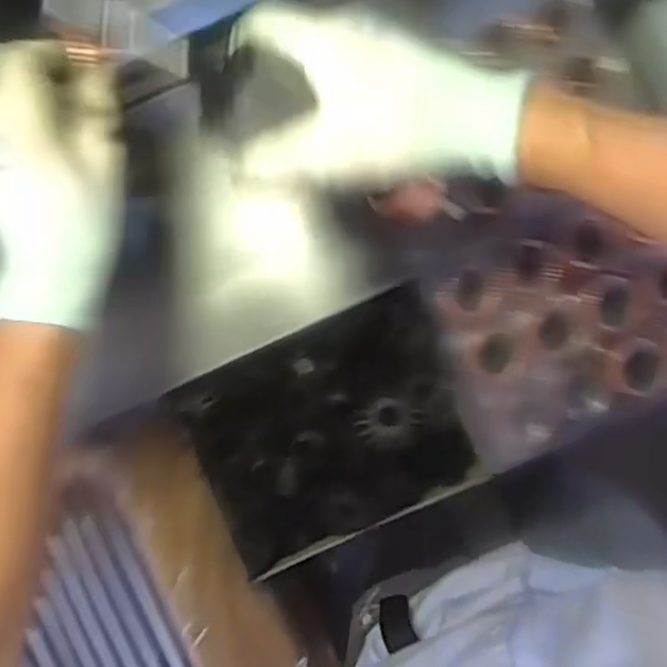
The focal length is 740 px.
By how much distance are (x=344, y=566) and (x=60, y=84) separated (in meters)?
1.160

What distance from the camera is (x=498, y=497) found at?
107.1cm

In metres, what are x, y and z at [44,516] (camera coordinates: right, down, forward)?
(-0.154, 0.097, 0.406)

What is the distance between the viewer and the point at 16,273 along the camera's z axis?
40.5 centimetres

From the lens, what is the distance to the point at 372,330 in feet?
1.888

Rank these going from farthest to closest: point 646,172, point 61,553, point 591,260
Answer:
point 61,553
point 591,260
point 646,172

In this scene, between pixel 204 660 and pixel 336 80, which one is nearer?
pixel 336 80

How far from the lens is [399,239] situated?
55.6 cm

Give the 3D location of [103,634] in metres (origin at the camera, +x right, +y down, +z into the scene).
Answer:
(-0.208, 0.273, 0.693)

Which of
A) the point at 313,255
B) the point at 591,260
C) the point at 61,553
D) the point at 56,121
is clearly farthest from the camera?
the point at 61,553

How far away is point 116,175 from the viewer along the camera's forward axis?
1.373 ft

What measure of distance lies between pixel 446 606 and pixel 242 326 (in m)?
0.263

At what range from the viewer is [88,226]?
0.409m

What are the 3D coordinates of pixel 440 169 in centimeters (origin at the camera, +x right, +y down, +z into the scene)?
(5.0, -7.7, 34.5)

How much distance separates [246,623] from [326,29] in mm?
470

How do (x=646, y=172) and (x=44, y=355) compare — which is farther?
(x=44, y=355)

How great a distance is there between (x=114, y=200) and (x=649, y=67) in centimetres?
35.8

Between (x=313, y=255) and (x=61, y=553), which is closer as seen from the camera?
(x=313, y=255)

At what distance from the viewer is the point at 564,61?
0.513m

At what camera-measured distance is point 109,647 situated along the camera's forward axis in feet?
2.269

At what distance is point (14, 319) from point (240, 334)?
0.629 feet

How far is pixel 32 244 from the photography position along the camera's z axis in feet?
1.318
